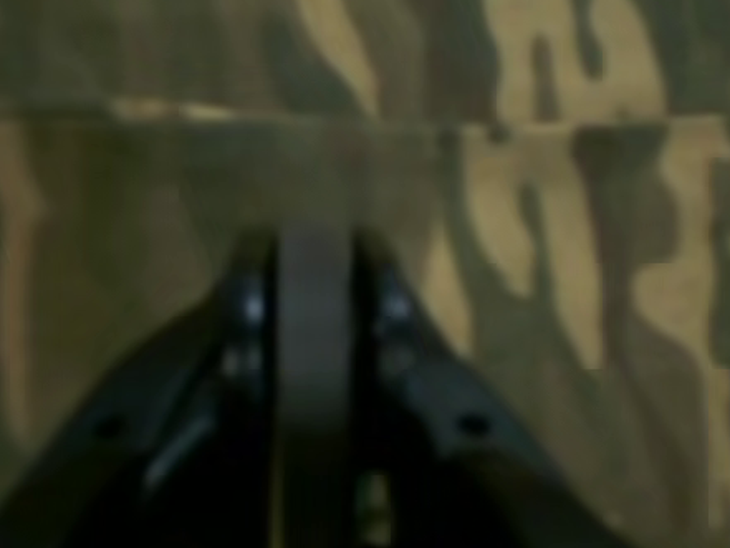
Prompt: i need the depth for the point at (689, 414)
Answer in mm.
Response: 173 millimeters

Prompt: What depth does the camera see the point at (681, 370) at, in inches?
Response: 6.8 inches

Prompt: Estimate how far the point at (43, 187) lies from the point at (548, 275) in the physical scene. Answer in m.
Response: 0.092 meters

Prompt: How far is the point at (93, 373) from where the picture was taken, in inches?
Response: 5.9 inches

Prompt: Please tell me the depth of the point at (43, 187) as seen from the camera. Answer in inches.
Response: 6.0 inches

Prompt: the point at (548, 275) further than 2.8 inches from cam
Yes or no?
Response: yes

